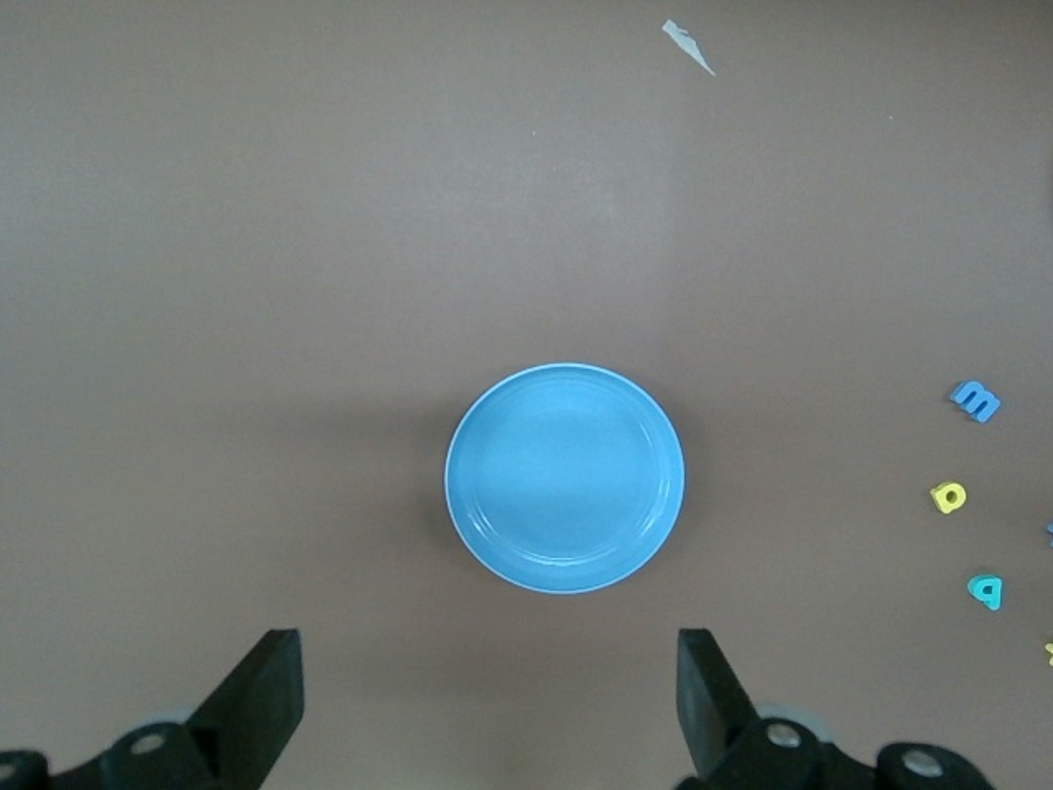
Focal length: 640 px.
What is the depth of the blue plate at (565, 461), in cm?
52.7
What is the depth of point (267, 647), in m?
0.140
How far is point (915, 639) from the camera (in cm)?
58.4
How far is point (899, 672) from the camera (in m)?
0.588
